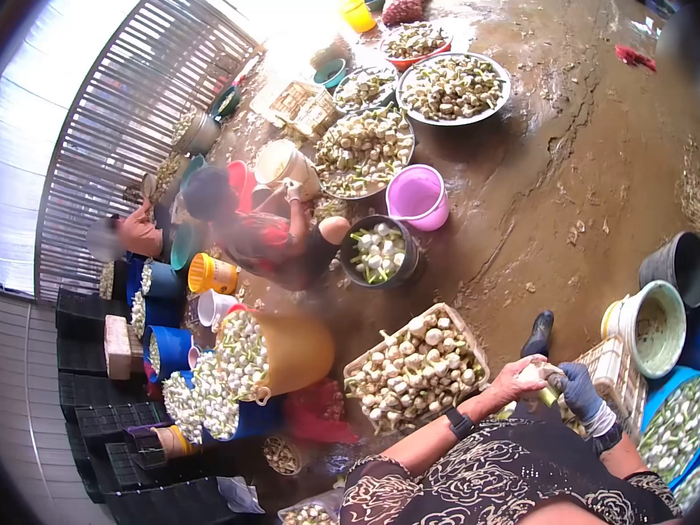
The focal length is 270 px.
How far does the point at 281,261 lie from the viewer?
1123mm

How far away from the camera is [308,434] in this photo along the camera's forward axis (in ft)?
3.852

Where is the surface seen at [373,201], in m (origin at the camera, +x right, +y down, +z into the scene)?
(0.124, -0.327, 1.406)

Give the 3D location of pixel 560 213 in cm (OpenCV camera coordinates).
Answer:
(94.6, -22.5, 91.9)

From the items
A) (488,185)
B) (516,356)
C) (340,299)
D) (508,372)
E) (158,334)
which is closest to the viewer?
(508,372)

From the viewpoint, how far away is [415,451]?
12.54 inches

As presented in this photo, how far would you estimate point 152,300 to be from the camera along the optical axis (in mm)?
1856

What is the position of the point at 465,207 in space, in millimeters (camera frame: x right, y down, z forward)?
(544, -264, 1162)

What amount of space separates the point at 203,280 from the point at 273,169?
2.797ft

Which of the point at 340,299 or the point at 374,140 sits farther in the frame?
the point at 340,299

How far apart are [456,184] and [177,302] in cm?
258.9

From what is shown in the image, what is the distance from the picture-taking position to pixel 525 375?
0.347 m

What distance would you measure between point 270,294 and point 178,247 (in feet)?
4.127

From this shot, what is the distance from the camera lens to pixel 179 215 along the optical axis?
2.161 m

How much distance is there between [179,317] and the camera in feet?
7.393

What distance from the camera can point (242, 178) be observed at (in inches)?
70.30

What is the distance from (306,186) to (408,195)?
0.622 m

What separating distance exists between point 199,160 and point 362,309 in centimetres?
236.4

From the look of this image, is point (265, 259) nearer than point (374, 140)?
Yes

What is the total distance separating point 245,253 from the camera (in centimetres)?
99.5

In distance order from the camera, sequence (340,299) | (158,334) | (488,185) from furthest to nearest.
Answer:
(158,334), (340,299), (488,185)

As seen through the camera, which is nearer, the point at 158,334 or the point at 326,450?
the point at 326,450

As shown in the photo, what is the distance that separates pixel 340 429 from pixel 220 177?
4.237 feet
